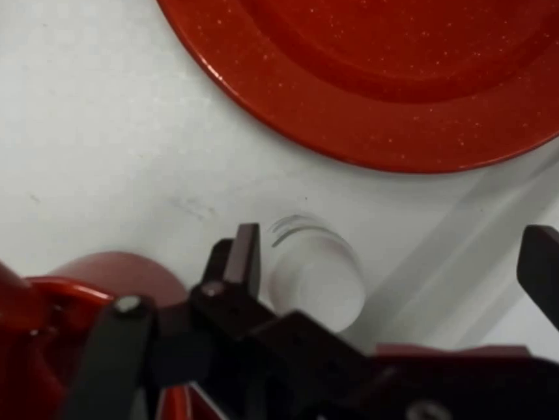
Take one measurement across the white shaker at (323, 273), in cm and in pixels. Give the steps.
Real size: about 3.9 cm
Opposite edges: (269, 255), (365, 287)
Size in the image = sqrt((365 - 269)^2 + (287 - 255)^2) = 101 px
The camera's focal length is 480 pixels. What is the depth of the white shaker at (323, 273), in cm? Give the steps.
Distance from the camera = focal length * real size / size in the image = 480 * 3.9 / 101 = 18.5 cm
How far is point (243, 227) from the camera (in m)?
0.15
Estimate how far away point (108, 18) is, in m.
0.23
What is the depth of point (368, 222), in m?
0.24
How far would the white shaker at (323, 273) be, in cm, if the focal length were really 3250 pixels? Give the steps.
Distance from the camera = focal length * real size / size in the image = 3250 * 3.9 / 101 = 125.5 cm
